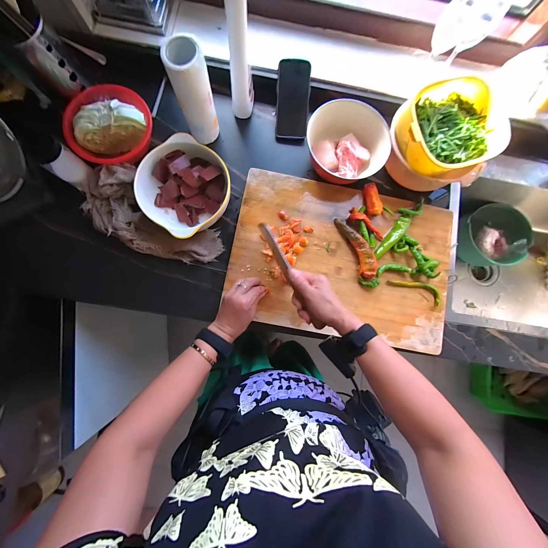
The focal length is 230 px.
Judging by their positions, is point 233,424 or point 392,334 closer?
point 233,424

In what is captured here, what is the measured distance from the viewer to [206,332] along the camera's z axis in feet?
1.387

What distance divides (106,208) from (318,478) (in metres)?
0.582

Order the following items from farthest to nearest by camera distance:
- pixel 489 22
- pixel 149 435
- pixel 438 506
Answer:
pixel 489 22 → pixel 149 435 → pixel 438 506

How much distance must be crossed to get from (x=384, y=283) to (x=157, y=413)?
48.6cm

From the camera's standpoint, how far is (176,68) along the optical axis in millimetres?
377

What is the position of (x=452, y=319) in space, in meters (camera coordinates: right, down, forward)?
(0.416, 0.106, 0.541)

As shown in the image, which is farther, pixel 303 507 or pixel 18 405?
pixel 18 405

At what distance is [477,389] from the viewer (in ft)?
3.806

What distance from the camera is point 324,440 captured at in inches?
10.86

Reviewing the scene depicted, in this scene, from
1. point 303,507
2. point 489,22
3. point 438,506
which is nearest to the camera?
point 303,507

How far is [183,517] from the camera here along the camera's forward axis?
17.8 centimetres

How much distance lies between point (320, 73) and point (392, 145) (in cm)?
26.0

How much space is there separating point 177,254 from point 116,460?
355mm

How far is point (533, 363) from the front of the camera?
531mm

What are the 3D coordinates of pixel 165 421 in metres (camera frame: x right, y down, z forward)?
(-0.152, 0.205, 0.323)

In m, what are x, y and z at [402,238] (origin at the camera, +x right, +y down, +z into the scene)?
(0.286, -0.078, 0.515)

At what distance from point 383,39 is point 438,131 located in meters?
0.277

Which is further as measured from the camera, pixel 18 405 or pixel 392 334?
pixel 18 405

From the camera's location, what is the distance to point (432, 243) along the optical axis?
1.779 feet

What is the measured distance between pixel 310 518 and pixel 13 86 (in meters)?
0.843

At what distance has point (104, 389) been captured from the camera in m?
0.608

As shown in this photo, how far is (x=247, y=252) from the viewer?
1.674 feet
